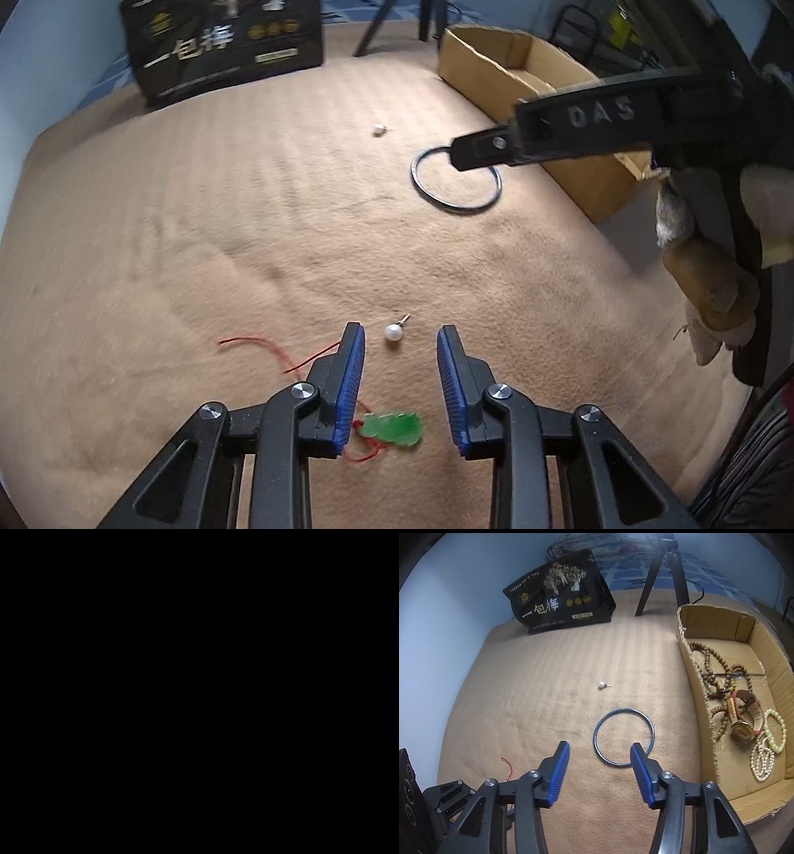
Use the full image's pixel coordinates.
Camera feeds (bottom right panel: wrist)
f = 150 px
1. Figure out whether point x=486, y=676 or point x=615, y=573 is nearer the camera.
point x=486, y=676
2. Looking at this photo, what's the depth of point x=469, y=715? Use cm.
approx. 29.7 centimeters
3. need distance point x=700, y=662 to point x=585, y=831
Use cm.
approx. 26.3 centimeters
